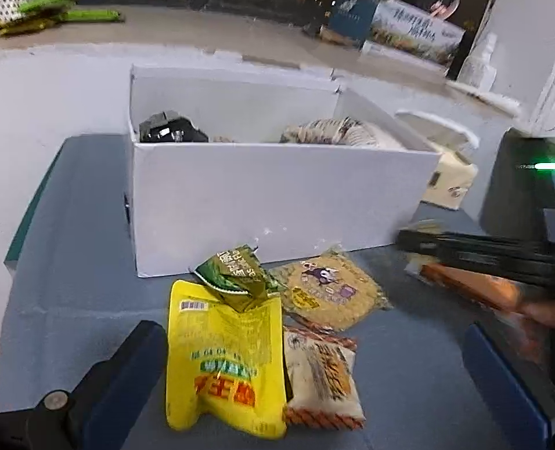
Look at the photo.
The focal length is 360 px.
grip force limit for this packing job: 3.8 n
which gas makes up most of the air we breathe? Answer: nitrogen makes up most of it, at about 78 percent.
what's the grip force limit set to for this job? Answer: the grip force limit is 3.8 n.
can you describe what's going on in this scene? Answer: several wrapped snacks are lying on a dark grey-blue surface in front of an open white box. the box has a few things inside, and there's a pale ledge with more items behind it. a blurry dark object and part of a hand show at the right edge.
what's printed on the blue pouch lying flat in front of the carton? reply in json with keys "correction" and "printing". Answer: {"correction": "the pouch is yellow, not blue", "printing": "a barcode near the top and coloured characters lower down"}
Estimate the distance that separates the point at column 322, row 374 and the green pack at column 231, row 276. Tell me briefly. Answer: Around 0.096 meters.
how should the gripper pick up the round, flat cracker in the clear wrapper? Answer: pinch it lightly by the edges so the cracker doesn't crack.
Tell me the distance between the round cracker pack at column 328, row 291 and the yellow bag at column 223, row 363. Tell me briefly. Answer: About 0.114 meters, straight-line.
